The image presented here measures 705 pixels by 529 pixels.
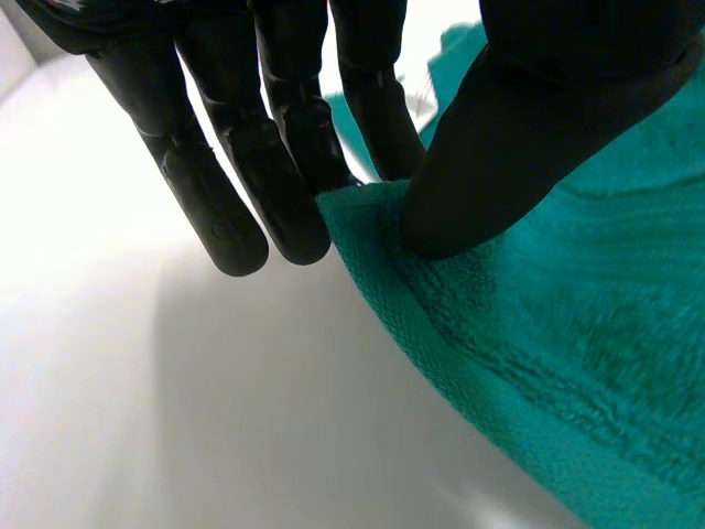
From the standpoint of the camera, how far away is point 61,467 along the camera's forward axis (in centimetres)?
17.6

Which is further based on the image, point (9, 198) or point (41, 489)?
point (9, 198)

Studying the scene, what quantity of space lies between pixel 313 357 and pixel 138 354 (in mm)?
85

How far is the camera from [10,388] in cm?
20.0

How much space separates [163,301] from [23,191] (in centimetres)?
17.0

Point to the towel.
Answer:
[551,343]

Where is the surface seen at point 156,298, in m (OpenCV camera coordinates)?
(-0.101, 0.015, 0.222)

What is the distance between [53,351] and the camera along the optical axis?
209mm

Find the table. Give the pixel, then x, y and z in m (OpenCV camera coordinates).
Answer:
(155, 419), at (-0.085, 0.065, 0.184)

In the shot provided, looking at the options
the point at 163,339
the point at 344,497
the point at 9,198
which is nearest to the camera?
the point at 344,497

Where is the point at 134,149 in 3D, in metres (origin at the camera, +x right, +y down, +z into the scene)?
(-0.161, -0.088, 0.317)

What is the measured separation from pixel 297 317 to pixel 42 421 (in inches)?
4.74

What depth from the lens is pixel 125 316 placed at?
21.7 cm

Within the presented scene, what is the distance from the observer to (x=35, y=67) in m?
0.564

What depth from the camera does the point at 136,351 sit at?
0.205m

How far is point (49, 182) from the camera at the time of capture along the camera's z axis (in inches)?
11.90

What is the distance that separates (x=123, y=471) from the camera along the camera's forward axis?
6.79 inches

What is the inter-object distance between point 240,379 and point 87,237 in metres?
0.141

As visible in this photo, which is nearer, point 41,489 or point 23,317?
point 41,489
